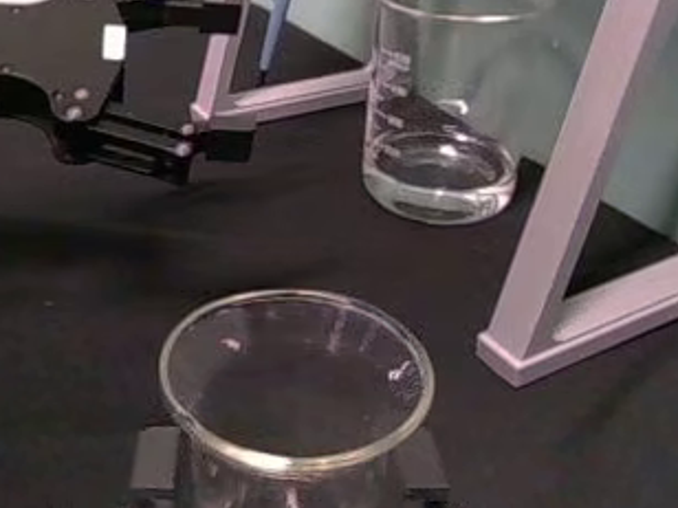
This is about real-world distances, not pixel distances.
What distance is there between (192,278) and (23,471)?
0.134 metres

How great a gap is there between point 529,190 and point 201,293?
21.7 cm

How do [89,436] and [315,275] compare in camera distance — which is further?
[315,275]

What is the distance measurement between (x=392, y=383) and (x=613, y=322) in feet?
0.833

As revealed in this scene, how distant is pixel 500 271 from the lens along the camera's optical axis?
445 millimetres

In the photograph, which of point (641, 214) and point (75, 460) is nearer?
point (75, 460)

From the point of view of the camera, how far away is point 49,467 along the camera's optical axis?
1.023 feet

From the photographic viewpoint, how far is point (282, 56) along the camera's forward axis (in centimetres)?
68.6

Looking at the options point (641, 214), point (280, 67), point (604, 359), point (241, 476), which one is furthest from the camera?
point (280, 67)

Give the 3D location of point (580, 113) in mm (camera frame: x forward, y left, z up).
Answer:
(334, -90, 54)

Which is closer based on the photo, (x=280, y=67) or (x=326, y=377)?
(x=326, y=377)

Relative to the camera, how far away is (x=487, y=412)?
357mm

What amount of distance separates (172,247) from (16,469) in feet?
0.514

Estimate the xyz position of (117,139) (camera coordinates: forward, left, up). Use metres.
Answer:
(0.314, 0.082, 0.043)

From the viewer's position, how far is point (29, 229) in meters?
0.444

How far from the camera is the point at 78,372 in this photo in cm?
35.6

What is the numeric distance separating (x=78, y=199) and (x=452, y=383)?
0.234 m

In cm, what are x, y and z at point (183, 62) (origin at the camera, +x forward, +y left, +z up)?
(66.3, 12.2, 15.0)

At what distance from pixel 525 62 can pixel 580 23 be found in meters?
0.077

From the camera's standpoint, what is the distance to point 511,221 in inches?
19.22

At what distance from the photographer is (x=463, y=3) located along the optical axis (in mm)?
490

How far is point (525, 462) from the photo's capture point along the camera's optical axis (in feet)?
1.101

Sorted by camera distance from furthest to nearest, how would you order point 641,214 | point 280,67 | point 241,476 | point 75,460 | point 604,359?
point 280,67, point 641,214, point 604,359, point 75,460, point 241,476
